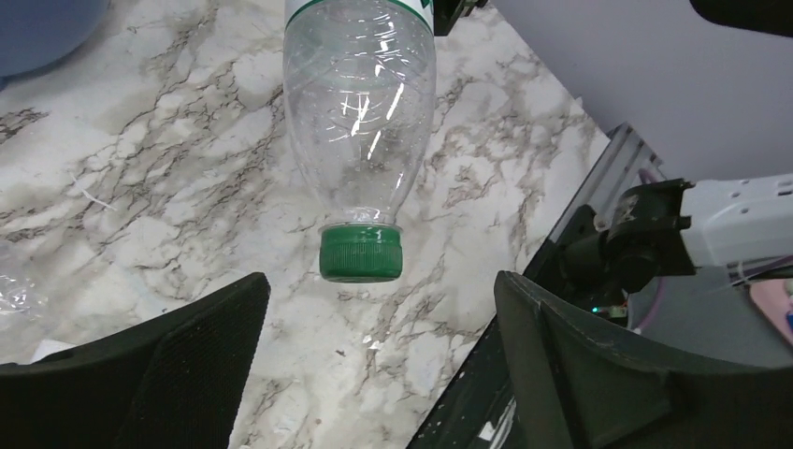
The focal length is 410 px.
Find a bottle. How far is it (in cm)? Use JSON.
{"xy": [359, 44], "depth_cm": 15.3}
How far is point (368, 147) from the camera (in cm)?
15.4
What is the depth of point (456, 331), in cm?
38.9
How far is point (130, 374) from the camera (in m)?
0.07
